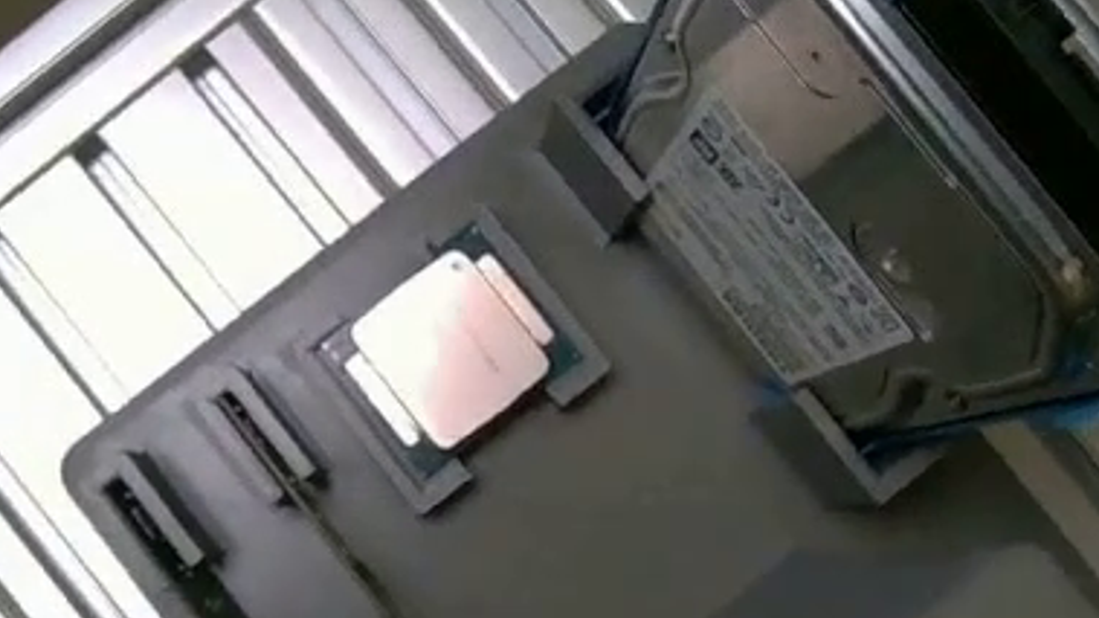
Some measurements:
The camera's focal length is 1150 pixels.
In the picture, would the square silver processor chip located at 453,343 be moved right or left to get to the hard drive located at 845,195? right
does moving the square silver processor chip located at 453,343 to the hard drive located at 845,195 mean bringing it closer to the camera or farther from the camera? closer
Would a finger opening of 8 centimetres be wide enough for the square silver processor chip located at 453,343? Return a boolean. True
